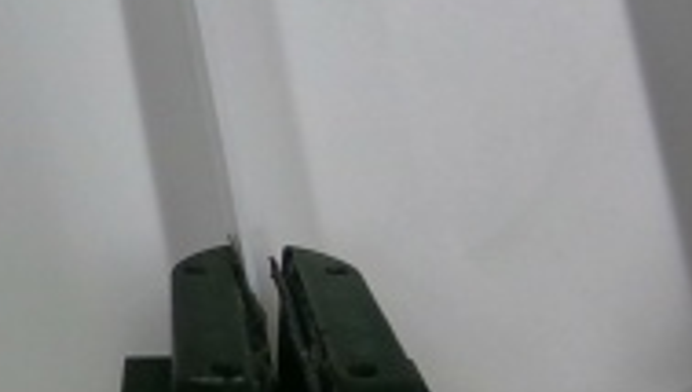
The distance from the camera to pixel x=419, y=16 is 6.7 inches.
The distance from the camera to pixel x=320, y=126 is 6.2 inches.
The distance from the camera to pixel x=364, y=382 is 3.1 inches.
